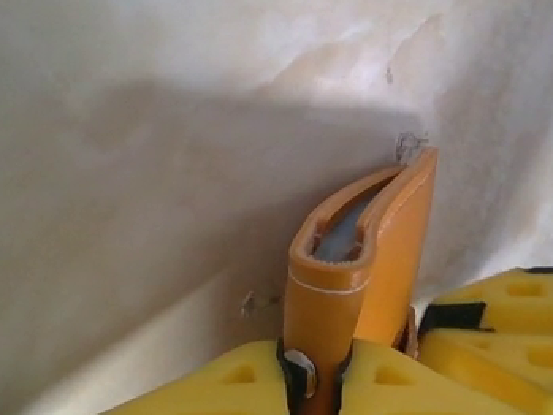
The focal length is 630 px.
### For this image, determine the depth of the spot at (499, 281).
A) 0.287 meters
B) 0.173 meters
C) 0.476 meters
B

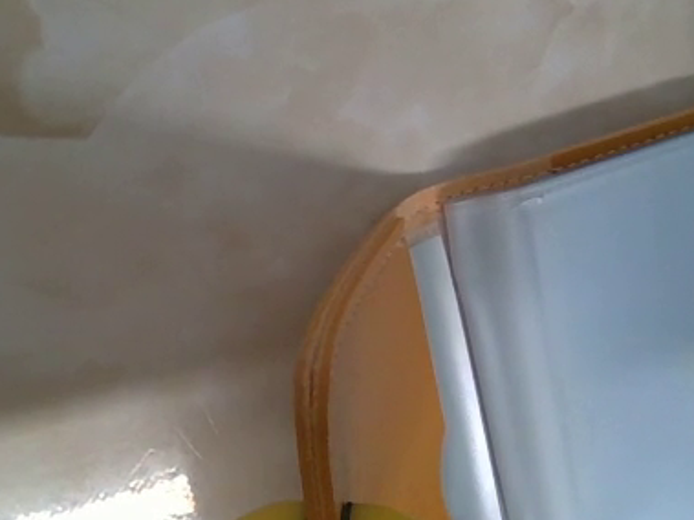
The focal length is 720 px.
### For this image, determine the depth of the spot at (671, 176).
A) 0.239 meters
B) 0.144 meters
B

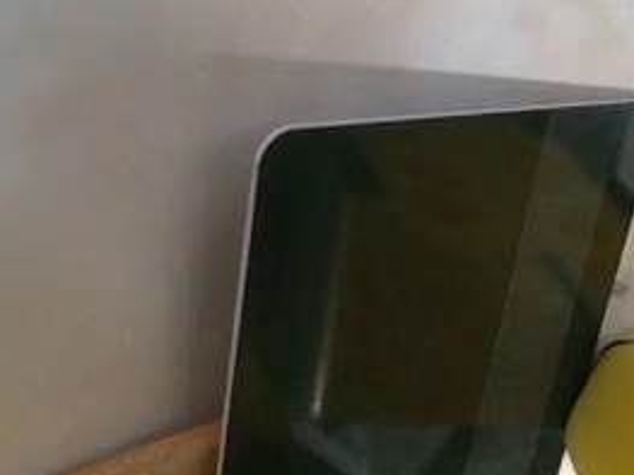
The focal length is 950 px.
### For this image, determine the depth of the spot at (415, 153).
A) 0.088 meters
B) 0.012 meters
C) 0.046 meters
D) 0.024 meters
A

